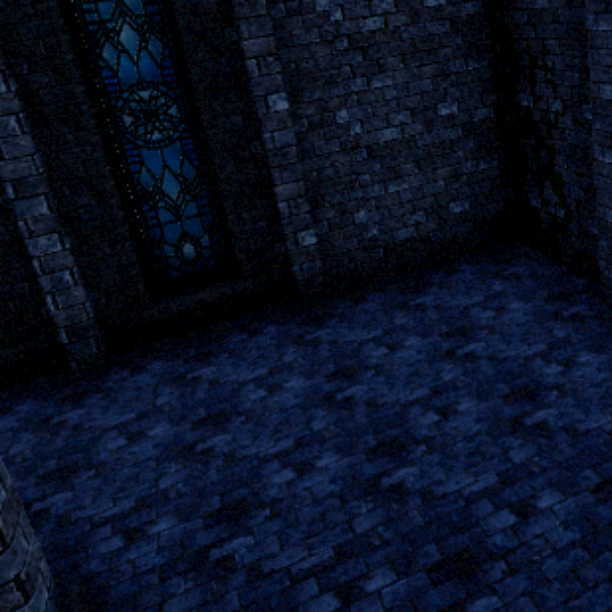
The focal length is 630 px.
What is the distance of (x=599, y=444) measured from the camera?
563cm

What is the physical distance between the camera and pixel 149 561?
594 centimetres

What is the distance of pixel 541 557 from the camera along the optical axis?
191 inches

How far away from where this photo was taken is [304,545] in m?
5.61

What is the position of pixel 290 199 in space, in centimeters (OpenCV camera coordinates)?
(-17, -150, 882)

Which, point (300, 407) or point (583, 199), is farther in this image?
point (583, 199)

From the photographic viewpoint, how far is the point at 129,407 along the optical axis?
26.8 feet

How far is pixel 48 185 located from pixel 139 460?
11.3ft

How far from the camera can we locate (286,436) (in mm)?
6923

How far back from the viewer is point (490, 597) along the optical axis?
185 inches

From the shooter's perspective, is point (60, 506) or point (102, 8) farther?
point (102, 8)

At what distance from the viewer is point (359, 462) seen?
629 centimetres

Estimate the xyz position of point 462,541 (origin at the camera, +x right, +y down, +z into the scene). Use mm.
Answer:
(1269, 1820, 5178)

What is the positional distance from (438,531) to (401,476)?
2.42 ft

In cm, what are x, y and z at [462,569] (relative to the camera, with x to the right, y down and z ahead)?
(121, 194, 497)

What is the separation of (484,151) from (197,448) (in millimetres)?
5736

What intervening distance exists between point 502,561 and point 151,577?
2.79 m

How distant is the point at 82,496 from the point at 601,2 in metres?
7.18

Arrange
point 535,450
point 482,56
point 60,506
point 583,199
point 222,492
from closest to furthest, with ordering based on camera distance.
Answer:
point 535,450, point 222,492, point 60,506, point 583,199, point 482,56

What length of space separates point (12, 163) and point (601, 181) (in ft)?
22.5

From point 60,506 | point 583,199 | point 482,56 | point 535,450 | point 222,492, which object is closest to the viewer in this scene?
point 535,450

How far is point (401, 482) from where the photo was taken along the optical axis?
233 inches

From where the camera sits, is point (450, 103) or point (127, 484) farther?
point (450, 103)
